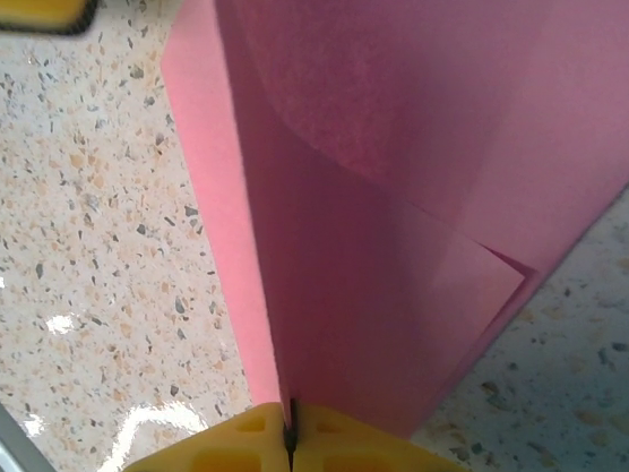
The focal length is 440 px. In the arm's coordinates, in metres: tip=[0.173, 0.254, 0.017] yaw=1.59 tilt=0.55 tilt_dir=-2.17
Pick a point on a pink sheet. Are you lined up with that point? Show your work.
Pink sheet: pixel (403, 151)
Where the gripper would land: (312, 405)
Error right in the picture: about 0.019 m
Error up in the picture: about 0.057 m
Picture right, in the arm's axes = (cos(yaw), sin(yaw)) = (cos(1.59), sin(1.59)) = (-0.019, 1.000)
Picture up, in the arm's axes = (-sin(yaw), cos(yaw)) = (-1.000, -0.019)
Move = error right * picture right + error up * picture up = 0.019 * (-0.019, 1.000) + 0.057 * (-1.000, -0.019) = (-0.057, 0.018) m
New position = tip + move = (0.173, 0.254) + (-0.057, 0.018) = (0.116, 0.272) m
Length of the move = sqrt((-0.057)^2 + 0.018^2) = 0.060 m
Lined up (within 0.02 m)? 0.060 >= 0.02, so no
